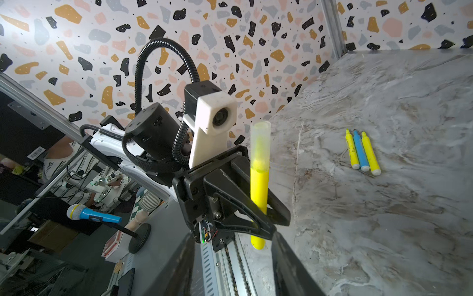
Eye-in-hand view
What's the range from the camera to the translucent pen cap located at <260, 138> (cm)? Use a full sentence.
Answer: The range from the camera to the translucent pen cap located at <260, 138> is 12.0cm.
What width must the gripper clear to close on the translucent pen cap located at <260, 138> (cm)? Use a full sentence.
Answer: The breadth of the translucent pen cap located at <260, 138> is about 1.5cm.
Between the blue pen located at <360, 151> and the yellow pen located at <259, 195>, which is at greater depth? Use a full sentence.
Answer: Of the blue pen located at <360, 151> and the yellow pen located at <259, 195>, the one with the larger depth is the blue pen.
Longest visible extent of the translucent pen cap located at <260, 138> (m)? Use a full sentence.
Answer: Lengthwise, the translucent pen cap located at <260, 138> comes in at around 0.037m.
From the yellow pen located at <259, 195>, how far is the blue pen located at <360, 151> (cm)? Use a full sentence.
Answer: Taking depth into account, the yellow pen located at <259, 195> and the blue pen located at <360, 151> are 36.7cm apart.
